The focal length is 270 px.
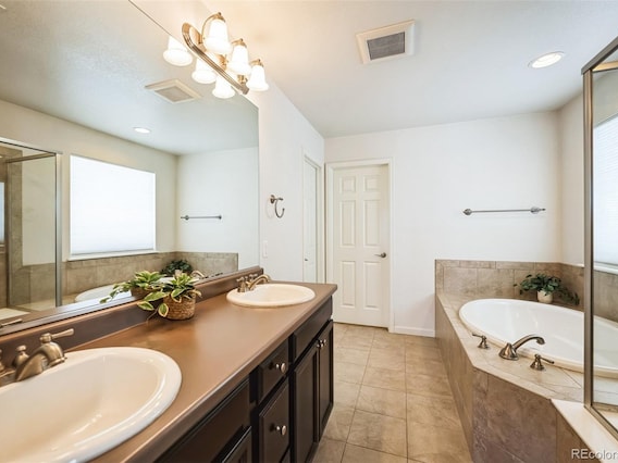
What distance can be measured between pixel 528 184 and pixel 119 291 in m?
3.58

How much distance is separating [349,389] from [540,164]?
286 cm

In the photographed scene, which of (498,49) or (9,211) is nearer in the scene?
(9,211)

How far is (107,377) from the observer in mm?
675

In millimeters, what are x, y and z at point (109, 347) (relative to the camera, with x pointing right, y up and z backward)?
(-591, -341, -768)

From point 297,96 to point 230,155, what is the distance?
1.12 metres

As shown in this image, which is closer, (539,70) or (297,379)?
(297,379)

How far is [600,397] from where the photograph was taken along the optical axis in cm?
118

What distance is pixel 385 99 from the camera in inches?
98.7

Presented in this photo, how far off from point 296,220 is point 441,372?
1822 millimetres

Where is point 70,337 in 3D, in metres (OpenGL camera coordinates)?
(-0.70, -0.31, -0.75)

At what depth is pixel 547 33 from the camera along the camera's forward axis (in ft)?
5.61

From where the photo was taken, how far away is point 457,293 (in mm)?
3056

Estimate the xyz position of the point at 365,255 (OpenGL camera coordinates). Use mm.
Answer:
(690, -308, -3471)

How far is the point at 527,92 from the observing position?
246cm

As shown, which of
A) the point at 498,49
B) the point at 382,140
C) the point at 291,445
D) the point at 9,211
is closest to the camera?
the point at 9,211

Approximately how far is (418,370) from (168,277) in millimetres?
2252

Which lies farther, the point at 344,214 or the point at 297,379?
the point at 344,214

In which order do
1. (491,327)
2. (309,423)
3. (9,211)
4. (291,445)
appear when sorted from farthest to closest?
(491,327)
(309,423)
(291,445)
(9,211)

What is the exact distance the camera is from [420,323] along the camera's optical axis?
10.5 feet

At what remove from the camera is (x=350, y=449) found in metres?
1.55

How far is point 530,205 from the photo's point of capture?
290 cm

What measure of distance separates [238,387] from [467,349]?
156cm
